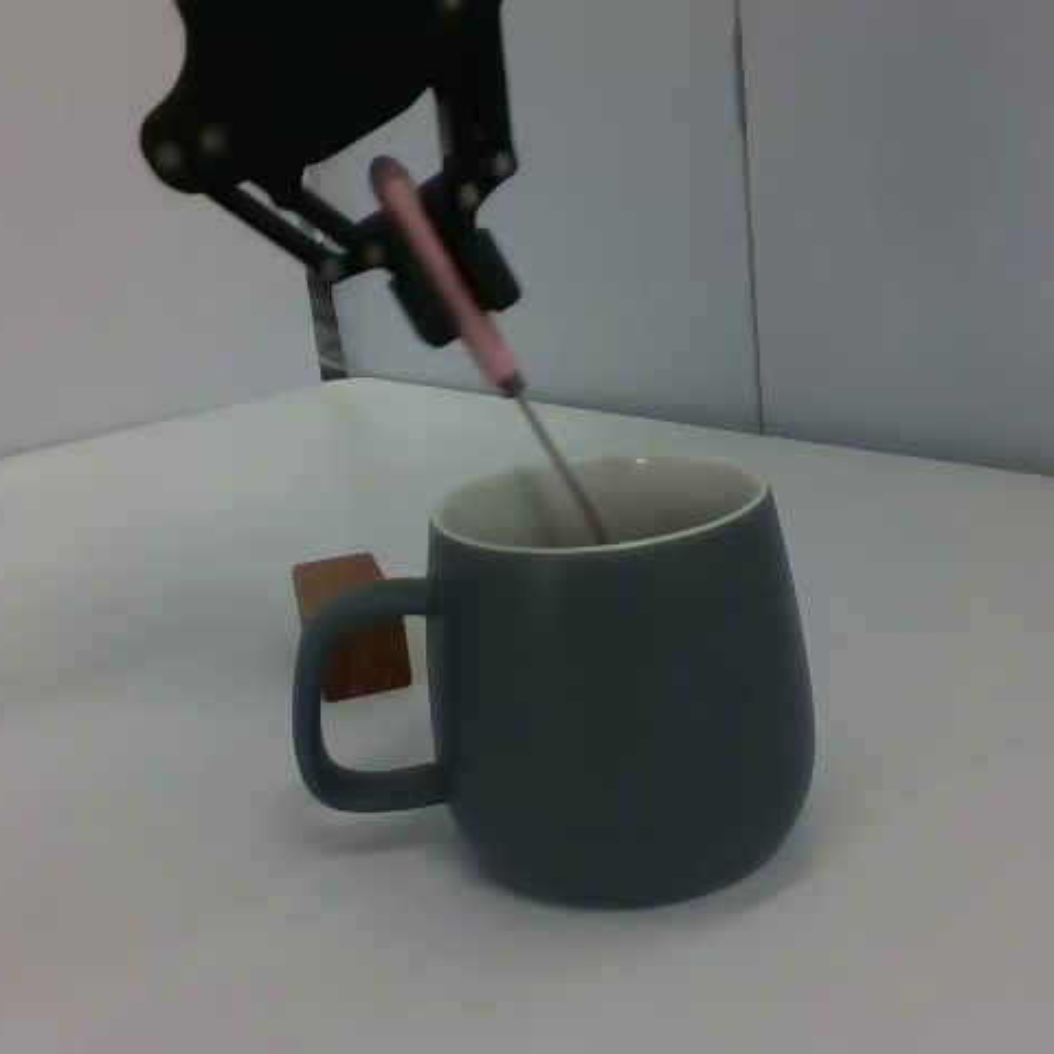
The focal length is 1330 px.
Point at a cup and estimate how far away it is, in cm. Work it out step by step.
Pixel: (622, 719)
Edge pixels: (294, 703), (807, 671)
Size in the image = sqrt((807 - 294)**2 + (703 - 671)**2) = 514 px
Actual size ~ 11.8 cm
Distance from the camera = focal length * actual size / size in the image = 1330 * 11.8 / 514 = 30.5 cm
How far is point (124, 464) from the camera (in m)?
0.802
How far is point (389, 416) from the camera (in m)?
0.861
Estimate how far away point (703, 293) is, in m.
0.705
